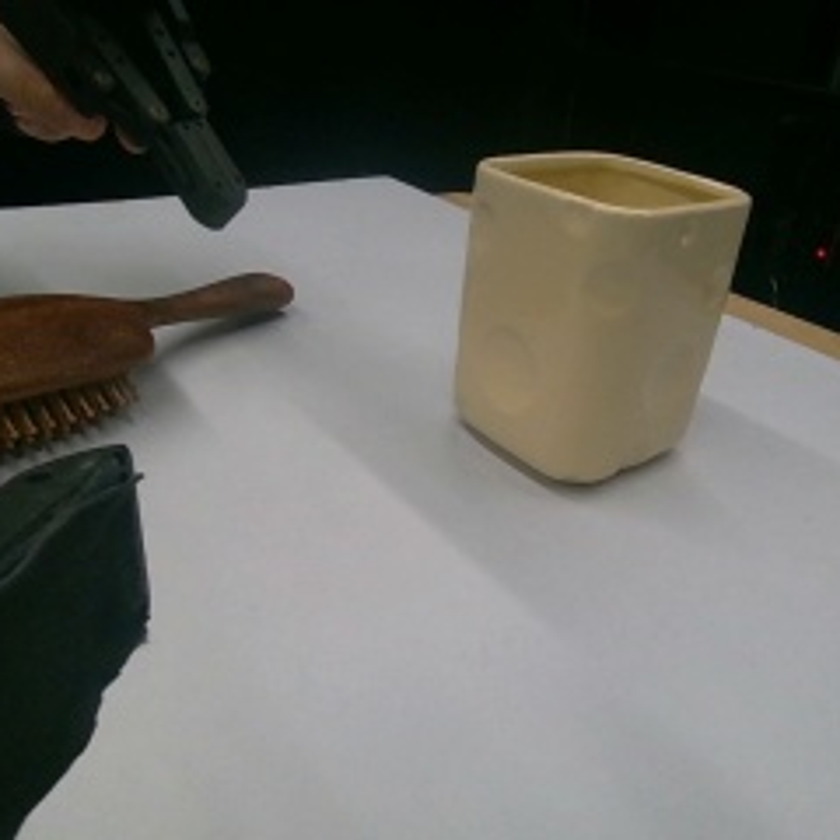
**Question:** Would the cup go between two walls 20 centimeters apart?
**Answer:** Yes

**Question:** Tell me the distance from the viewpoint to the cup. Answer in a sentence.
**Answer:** The camera is 24.0 centimeters from the cup.

